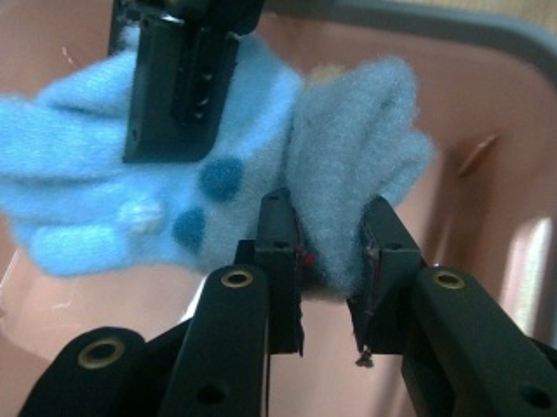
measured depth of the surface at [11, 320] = 219 millimeters
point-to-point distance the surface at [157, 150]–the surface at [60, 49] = 170 millimeters
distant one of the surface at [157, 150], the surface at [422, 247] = the surface at [422, 247]
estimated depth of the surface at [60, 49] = 217 millimeters
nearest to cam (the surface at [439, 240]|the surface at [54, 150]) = the surface at [54, 150]
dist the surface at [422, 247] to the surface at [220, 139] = 117 millimeters
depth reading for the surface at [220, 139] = 123 millimeters
